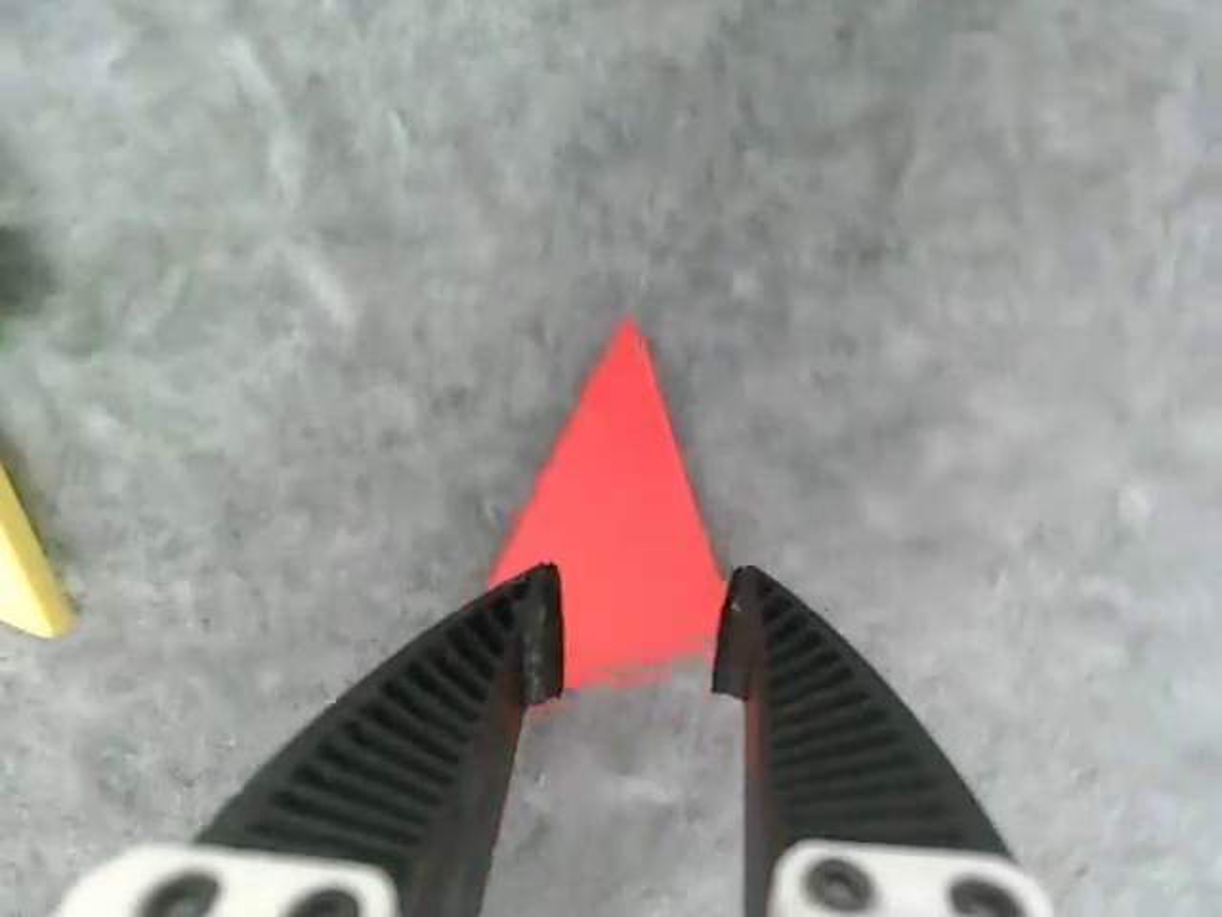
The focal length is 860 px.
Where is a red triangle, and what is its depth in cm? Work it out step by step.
Position in the image: (615, 505)
Opposite edges: (507, 540), (688, 481)
Apparent size = √((688 − 507)² + (540 − 481)²) = 190 px
True size ≈ 3.8 cm
Distance from the camera = focal length × true size / apparent size = 860 × 3.8 / 190 = 17.2 cm
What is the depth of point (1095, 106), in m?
0.16
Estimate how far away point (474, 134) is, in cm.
15.6
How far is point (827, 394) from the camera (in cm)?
17.0
